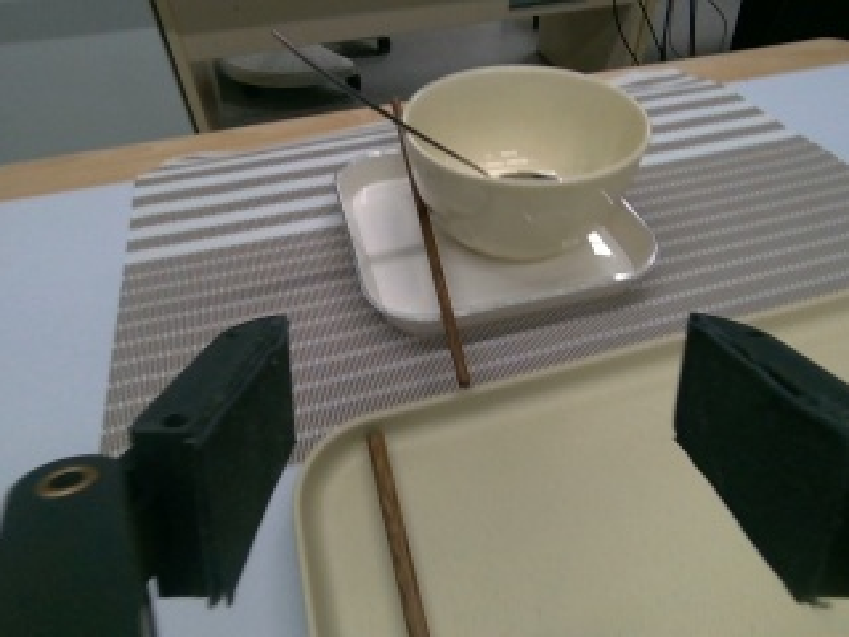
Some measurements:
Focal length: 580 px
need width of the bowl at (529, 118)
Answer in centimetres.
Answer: 10 cm
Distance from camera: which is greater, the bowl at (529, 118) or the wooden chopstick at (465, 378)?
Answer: The bowl
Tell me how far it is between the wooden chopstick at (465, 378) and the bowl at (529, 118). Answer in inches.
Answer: 7 in
